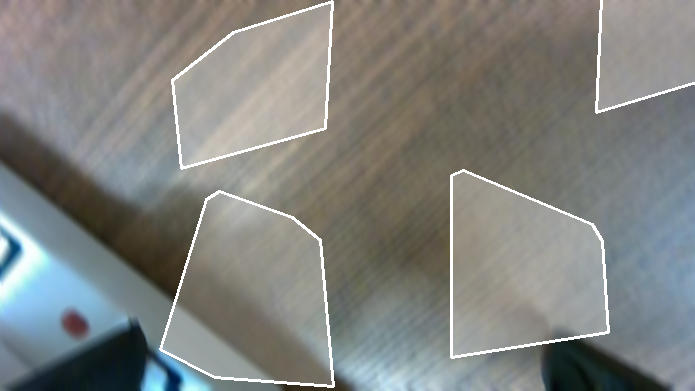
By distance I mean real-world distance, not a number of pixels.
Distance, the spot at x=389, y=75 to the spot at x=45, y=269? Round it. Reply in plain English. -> It's about 10cm.
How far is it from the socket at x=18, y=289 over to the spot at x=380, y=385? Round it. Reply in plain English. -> Roughly 10cm in a straight line.
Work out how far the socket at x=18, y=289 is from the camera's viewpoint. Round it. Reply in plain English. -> It's about 10cm away.
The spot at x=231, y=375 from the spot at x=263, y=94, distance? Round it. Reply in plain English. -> roughly 7cm
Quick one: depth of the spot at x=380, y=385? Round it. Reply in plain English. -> 11cm, roughly.
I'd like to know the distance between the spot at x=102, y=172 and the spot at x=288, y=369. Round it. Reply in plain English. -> 8cm
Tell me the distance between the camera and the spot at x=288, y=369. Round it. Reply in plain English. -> Approximately 11cm.
